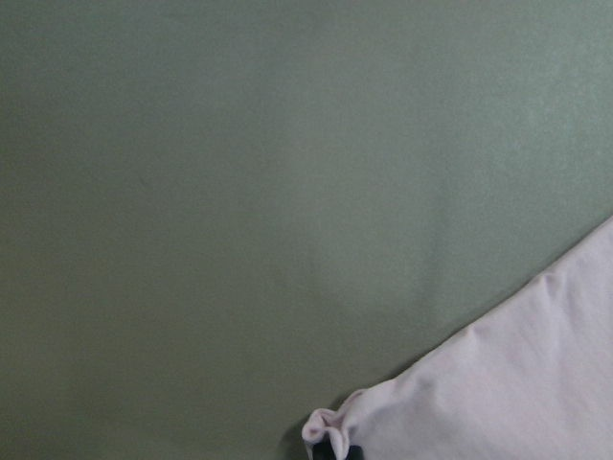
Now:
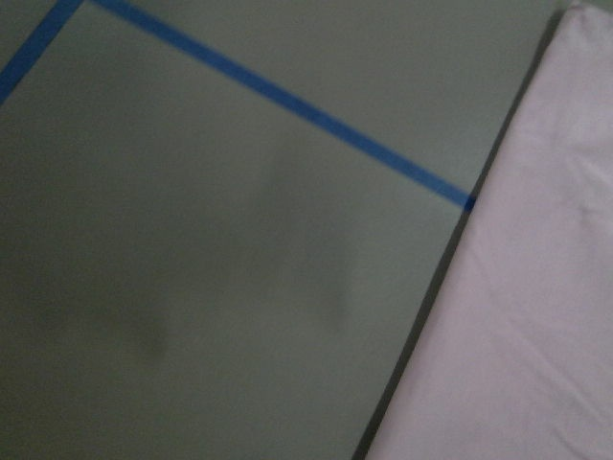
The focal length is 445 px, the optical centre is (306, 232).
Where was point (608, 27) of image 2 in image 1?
out of view
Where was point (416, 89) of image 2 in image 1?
out of view
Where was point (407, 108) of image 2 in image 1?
out of view
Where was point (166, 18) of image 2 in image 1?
out of view
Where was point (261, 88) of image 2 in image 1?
out of view
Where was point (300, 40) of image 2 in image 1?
out of view
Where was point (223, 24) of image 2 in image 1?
out of view
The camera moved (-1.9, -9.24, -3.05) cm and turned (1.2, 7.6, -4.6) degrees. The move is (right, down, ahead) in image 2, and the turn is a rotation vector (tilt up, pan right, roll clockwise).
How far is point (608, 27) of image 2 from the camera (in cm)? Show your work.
Same point in image 1: out of view, so can't triangulate
Estimated depth ≈ 26.1 cm
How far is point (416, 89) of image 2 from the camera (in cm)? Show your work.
Same point in image 1: out of view, so can't triangulate
Estimated depth ≈ 23.9 cm
